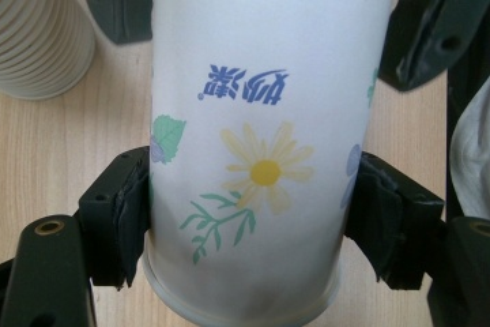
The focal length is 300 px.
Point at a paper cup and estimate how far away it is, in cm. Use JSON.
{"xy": [259, 136], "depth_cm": 5.4}
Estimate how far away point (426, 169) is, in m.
0.20
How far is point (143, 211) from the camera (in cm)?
7.6
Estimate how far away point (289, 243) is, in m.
0.06
